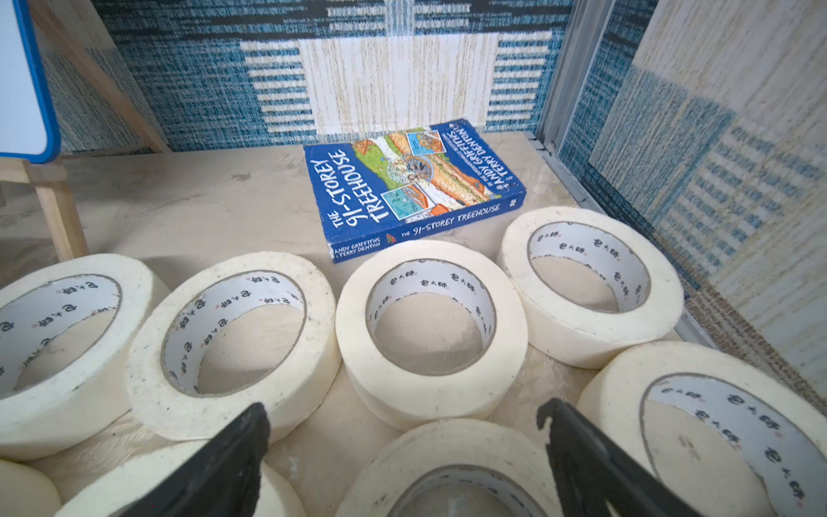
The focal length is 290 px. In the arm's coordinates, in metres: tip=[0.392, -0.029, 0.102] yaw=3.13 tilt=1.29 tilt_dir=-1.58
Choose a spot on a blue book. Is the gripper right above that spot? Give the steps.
Blue book: pixel (403, 185)
Where the gripper would land: (410, 466)
Gap right in the picture: about -0.007 m
Gap up in the picture: about 0.218 m
Picture right, in the arm's axes = (cos(yaw), sin(yaw)) = (cos(3.13), sin(3.13)) = (-1.000, 0.012)
Picture up, in the arm's axes = (-sin(yaw), cos(yaw)) = (-0.012, -1.000)
Move = gap right * picture right + gap up * picture up = -0.007 * (-1.000, 0.012) + 0.218 * (-0.012, -1.000) = (0.004, -0.218) m
New position = tip + move = (0.392, -0.029) + (0.004, -0.218) = (0.396, -0.247) m
Length of the move = sqrt(0.004^2 + (-0.218)^2) = 0.218 m
Lined up (within 0.02 m)? 0.218 >= 0.02, so no
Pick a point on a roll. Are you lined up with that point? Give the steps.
Roll: pixel (64, 408)
Where the gripper would land: (410, 466)
Gap right in the picture: about -0.176 m
Gap up in the picture: about 0.023 m
Picture right, in the arm's axes = (cos(yaw), sin(yaw)) = (cos(3.13), sin(3.13)) = (-1.000, 0.012)
Picture up, in the arm's axes = (-sin(yaw), cos(yaw)) = (-0.012, -1.000)
Move = gap right * picture right + gap up * picture up = -0.176 * (-1.000, 0.012) + 0.023 * (-0.012, -1.000) = (0.176, -0.025) m
New position = tip + move = (0.392, -0.029) + (0.176, -0.025) = (0.568, -0.054) m
Length of the move = sqrt(0.176^2 + (-0.025)^2) = 0.178 m
Lined up (within 0.02 m)? 0.178 >= 0.02, so no
